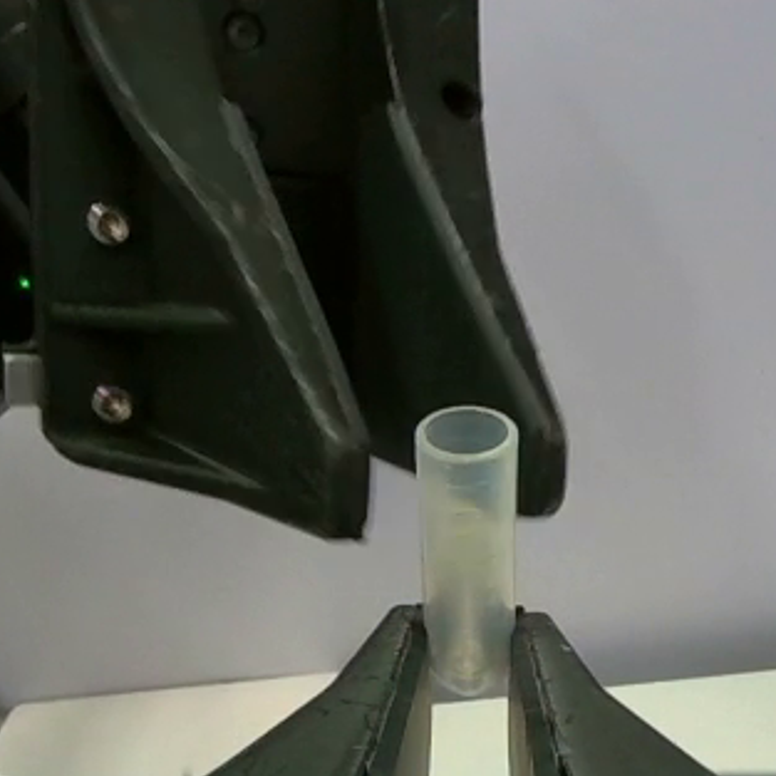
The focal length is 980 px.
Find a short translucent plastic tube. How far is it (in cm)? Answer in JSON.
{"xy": [467, 447], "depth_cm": 12.6}
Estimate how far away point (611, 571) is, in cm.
68.7
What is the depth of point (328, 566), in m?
0.698
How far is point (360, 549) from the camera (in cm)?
68.8
